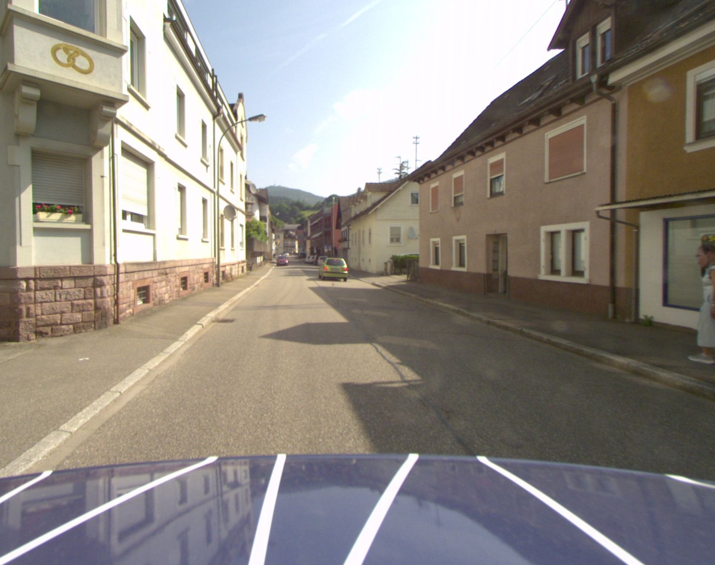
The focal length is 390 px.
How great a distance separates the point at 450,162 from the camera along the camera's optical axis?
1701cm

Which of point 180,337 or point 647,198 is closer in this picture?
point 180,337

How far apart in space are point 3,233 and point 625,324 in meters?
12.5

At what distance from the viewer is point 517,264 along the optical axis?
13507mm

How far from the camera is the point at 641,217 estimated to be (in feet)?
30.6

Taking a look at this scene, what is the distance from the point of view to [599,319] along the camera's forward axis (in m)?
10.6

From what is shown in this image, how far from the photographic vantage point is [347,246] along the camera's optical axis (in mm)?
50580

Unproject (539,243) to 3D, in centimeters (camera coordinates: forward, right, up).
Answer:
(1246, 502, 117)

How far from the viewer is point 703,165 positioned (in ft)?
26.7

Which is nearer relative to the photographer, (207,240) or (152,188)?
(152,188)

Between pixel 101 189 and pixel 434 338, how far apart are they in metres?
7.42

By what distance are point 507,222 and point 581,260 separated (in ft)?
10.0

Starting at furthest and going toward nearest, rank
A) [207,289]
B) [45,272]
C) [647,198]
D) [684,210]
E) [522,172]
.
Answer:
[207,289], [522,172], [647,198], [684,210], [45,272]

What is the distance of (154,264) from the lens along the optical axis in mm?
9794

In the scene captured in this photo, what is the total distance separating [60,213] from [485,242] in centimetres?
1344

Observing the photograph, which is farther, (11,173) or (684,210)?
(684,210)

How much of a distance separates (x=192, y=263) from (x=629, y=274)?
12287 mm

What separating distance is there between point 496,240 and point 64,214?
13578 mm

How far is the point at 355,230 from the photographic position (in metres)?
42.6

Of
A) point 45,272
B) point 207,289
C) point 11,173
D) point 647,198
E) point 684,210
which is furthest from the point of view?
point 207,289

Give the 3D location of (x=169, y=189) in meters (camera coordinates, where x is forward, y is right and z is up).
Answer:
(10.95, -5.81, 2.84)

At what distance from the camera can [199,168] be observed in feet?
47.6

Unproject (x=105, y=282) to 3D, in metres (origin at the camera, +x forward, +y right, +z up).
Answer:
(6.93, -5.02, -0.03)
